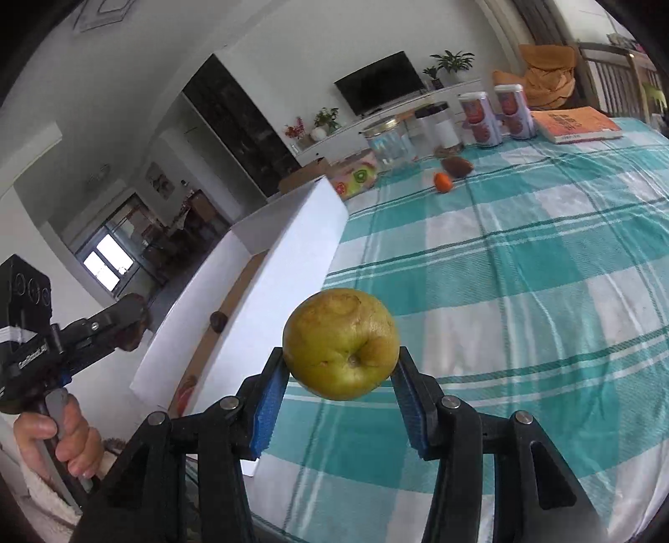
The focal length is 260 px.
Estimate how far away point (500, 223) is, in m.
0.273
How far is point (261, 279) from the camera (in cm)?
30.0
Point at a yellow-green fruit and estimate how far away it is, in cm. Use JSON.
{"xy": [340, 336], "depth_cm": 9.0}
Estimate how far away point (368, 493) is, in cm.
15.7
